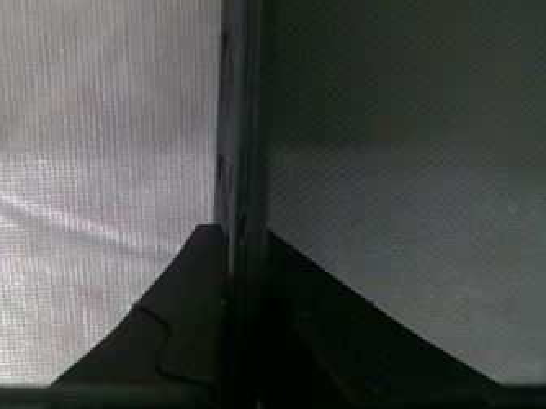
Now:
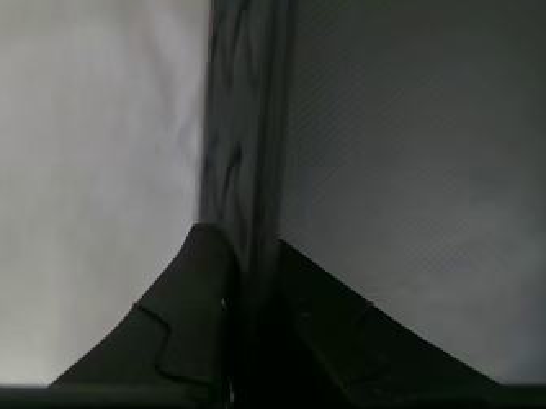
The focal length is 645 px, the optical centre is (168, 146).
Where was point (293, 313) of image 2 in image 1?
on the gripper
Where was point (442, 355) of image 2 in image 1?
on the gripper
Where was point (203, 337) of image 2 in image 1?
on the gripper
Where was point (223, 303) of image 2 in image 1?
on the gripper
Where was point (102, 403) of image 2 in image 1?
on the gripper
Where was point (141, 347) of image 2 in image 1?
on the gripper
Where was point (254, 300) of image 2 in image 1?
on the gripper
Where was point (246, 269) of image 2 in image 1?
on the gripper
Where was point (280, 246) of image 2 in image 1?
on the gripper
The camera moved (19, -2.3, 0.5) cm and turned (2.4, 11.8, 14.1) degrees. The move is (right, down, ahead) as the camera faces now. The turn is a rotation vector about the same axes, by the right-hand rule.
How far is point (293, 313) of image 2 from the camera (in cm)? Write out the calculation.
In image 1: it moves with the camera, so can't triangulate
Depth ~ 7.2 cm
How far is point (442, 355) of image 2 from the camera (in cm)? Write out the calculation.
In image 1: it moves with the camera, so can't triangulate
Depth ~ 6.3 cm
